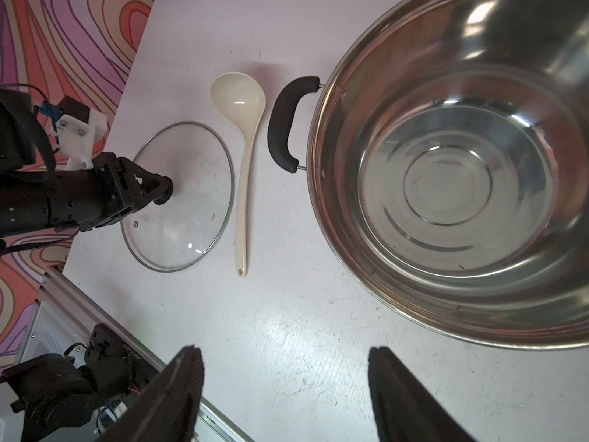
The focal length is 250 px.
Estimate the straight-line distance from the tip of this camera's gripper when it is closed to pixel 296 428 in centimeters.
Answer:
29.1

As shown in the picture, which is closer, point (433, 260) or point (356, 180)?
point (433, 260)

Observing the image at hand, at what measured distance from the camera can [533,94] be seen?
23.2 centimetres

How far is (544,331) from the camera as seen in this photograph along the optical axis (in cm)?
16.1

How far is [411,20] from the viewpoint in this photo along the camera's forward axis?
0.740 ft

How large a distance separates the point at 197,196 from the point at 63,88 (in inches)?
14.16

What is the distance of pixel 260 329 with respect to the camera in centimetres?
34.6

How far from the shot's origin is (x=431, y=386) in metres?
0.270

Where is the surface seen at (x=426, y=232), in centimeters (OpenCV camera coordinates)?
(15.2, 1.3, 28.9)

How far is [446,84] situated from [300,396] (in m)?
0.383

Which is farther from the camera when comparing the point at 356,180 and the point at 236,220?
the point at 236,220

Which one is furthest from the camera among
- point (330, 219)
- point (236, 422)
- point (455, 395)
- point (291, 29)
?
point (291, 29)

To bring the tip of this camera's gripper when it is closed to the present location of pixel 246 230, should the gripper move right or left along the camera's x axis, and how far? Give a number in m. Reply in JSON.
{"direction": "left", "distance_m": 0.074}

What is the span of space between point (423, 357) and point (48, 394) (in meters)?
0.438

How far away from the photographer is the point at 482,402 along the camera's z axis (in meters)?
0.254

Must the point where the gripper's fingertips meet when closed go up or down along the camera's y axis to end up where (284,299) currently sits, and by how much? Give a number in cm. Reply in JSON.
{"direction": "down", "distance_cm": 5.0}

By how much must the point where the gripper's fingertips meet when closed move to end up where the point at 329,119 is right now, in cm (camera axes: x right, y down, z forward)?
(3.6, -14.6, 15.6)

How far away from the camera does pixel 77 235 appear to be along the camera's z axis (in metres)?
0.515

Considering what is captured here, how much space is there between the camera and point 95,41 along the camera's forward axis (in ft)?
1.623

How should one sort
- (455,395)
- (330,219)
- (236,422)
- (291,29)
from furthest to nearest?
(291,29)
(236,422)
(455,395)
(330,219)

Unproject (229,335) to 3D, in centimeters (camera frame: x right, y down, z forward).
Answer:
(-9.6, 15.7, 36.2)

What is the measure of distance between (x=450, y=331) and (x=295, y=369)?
215mm

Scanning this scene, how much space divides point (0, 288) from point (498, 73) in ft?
2.803

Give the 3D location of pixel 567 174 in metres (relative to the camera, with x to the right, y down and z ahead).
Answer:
(0.250, -0.040, 0.232)

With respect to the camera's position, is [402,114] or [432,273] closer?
[432,273]

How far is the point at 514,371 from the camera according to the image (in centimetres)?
24.9

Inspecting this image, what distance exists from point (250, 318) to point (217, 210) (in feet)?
0.540
